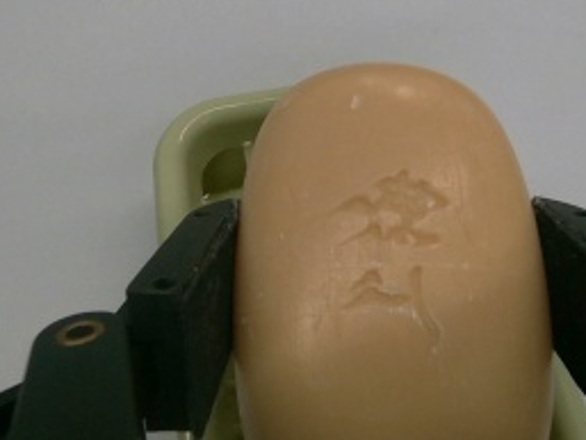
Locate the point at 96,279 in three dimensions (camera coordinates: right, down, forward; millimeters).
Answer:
(-58, 18, 153)

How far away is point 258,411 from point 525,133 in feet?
0.456

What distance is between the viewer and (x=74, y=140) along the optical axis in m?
0.175

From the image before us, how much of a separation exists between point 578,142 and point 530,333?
0.384 ft

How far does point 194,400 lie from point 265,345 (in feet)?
0.042

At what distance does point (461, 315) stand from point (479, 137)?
3.5 centimetres

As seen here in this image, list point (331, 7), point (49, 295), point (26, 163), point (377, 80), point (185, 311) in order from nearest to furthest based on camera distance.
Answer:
point (185, 311)
point (377, 80)
point (49, 295)
point (26, 163)
point (331, 7)

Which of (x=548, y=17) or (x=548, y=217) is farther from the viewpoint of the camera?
(x=548, y=17)

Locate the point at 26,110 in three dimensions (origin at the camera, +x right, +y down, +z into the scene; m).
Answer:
(-0.094, -0.039, 0.182)

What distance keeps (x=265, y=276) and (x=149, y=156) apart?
105 millimetres

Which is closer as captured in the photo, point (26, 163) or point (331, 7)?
point (26, 163)

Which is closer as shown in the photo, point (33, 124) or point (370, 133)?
point (370, 133)

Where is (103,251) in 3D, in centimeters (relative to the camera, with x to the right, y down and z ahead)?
(-5.7, 1.0, 15.7)

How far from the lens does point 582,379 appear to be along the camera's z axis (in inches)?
2.98

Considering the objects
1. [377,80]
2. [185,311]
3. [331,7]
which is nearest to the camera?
[185,311]

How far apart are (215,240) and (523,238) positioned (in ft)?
0.173

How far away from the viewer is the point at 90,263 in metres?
0.156

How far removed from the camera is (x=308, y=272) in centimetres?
7.8

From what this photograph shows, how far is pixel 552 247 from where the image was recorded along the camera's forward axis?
84 millimetres

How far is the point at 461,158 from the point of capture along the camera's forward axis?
0.279 feet

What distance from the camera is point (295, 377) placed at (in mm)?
74

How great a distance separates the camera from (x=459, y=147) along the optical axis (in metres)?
0.086

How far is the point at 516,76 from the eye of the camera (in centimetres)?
17.8
